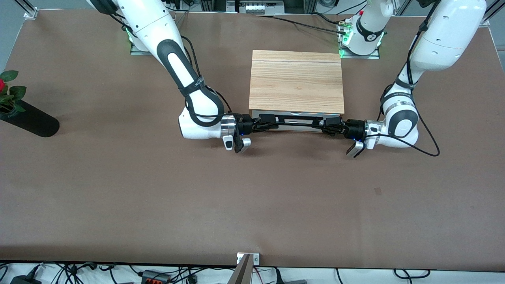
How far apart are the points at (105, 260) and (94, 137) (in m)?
0.513
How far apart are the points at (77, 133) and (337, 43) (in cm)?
129.2
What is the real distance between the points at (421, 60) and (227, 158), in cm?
75.1
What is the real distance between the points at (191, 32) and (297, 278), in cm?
121.9
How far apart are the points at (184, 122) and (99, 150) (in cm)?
53.3
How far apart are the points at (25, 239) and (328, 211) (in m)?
1.183
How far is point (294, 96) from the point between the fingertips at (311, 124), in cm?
12.3
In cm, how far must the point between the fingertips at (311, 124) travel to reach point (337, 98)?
13.2
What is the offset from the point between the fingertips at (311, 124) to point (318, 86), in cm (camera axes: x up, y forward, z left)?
13.8, -0.9, -2.8
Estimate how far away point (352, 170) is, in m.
1.074
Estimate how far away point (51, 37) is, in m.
1.295
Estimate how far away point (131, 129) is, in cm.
113.9
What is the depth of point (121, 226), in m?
1.006
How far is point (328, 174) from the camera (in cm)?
107.2
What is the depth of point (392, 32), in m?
1.303
